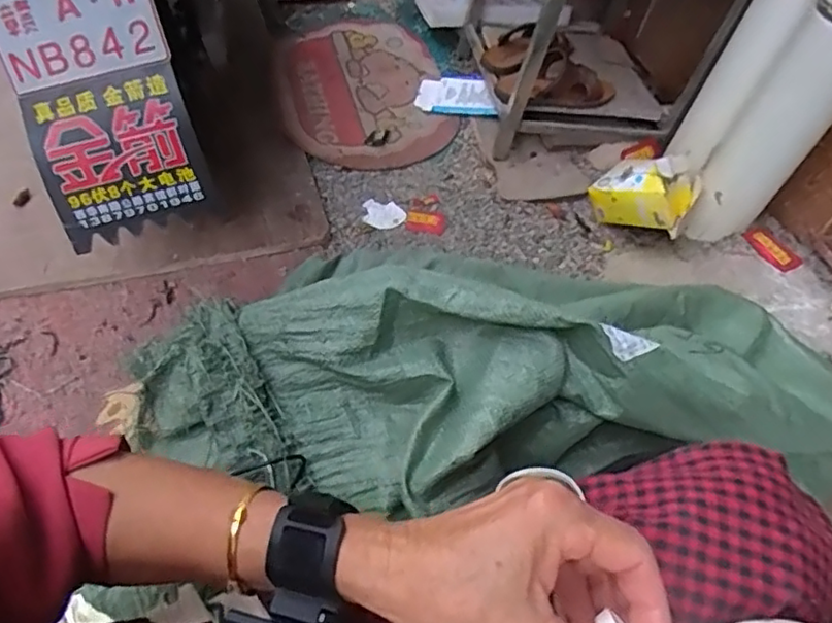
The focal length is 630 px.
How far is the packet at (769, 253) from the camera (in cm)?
104.4
